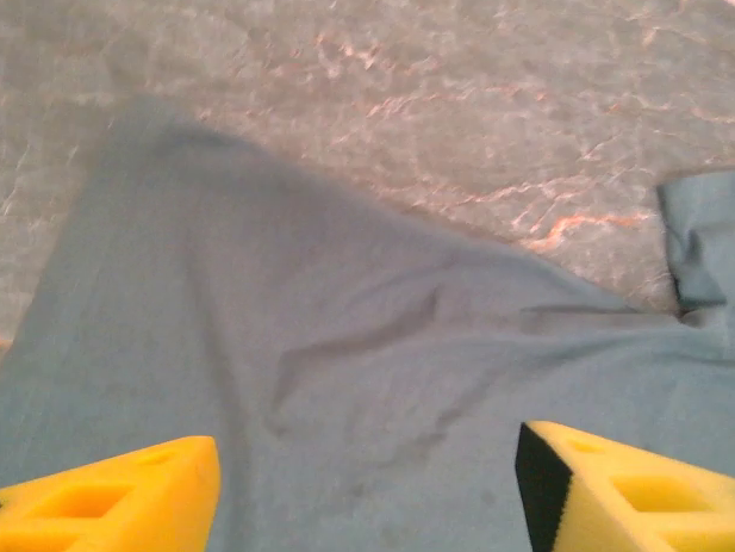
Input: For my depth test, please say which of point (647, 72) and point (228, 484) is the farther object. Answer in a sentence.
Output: Point (647, 72) lies farther out.
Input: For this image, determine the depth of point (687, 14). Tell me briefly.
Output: Estimated at 39.7 cm.
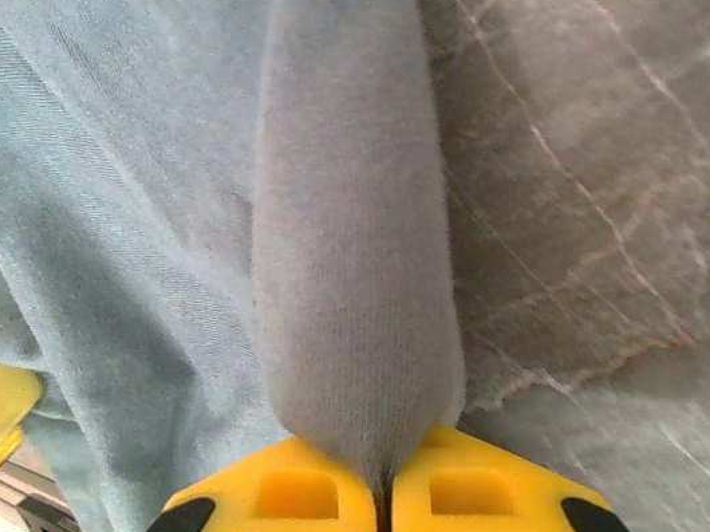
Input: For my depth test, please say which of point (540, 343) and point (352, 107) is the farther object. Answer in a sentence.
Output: Point (540, 343) lies farther out.
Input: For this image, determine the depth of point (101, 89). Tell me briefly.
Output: Estimated at 12.9 cm.
